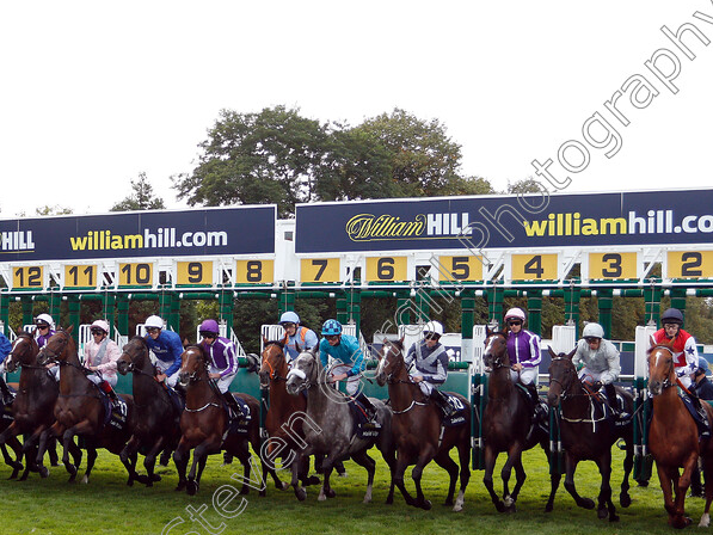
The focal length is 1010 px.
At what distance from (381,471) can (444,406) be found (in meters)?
4.29

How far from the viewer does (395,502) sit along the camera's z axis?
38.4 ft

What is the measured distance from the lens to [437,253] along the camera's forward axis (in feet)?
43.7

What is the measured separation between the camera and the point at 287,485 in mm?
12784

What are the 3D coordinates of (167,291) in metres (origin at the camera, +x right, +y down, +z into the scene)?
(-2.76, 0.36, 14.70)

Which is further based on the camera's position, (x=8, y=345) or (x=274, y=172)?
(x=274, y=172)

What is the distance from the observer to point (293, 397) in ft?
36.8

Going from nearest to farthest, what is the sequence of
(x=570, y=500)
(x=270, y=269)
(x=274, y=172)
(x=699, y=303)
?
(x=570, y=500)
(x=270, y=269)
(x=274, y=172)
(x=699, y=303)

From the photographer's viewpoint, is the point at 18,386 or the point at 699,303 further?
the point at 699,303

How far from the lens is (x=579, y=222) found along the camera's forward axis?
12.1 m

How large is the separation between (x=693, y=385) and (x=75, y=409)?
7.02 m

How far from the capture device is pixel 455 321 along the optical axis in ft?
124

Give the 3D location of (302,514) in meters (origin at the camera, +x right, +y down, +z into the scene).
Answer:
(-0.57, 2.60, 10.66)

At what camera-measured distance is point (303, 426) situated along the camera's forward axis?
10955 mm

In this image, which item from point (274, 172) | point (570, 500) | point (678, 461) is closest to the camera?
point (678, 461)

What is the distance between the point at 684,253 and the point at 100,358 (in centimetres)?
718

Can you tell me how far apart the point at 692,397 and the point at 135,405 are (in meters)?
6.24

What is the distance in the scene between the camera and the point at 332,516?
10.5 meters

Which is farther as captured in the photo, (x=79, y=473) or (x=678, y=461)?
(x=79, y=473)

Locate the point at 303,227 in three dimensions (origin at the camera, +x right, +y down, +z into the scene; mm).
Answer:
(-719, -548, 13806)

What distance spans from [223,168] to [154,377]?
23.9 m

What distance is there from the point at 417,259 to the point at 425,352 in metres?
2.62

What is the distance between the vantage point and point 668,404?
9.66 meters
